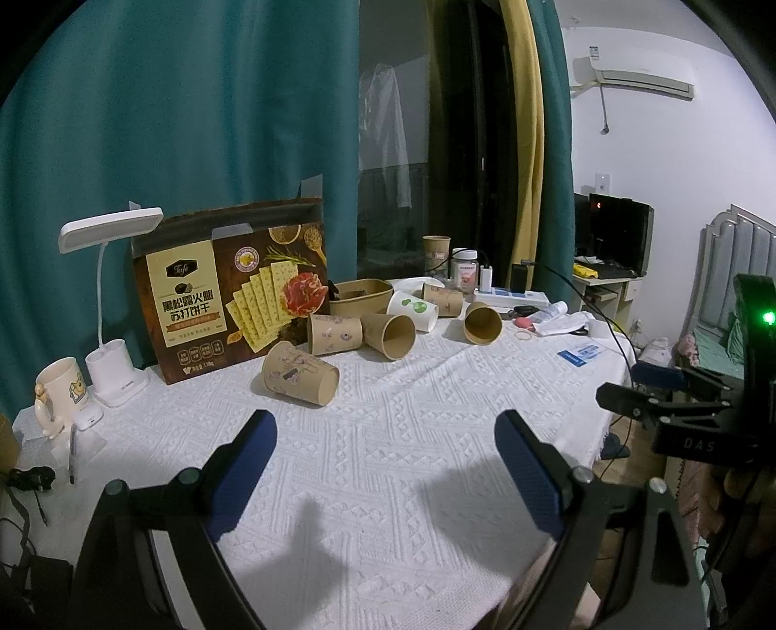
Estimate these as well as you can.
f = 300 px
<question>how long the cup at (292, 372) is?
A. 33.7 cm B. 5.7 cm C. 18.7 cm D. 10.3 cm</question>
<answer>D</answer>
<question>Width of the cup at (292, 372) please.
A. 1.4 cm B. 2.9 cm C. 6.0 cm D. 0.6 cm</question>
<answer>C</answer>
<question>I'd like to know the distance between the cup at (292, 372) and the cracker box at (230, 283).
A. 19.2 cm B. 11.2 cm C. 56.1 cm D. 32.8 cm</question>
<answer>A</answer>
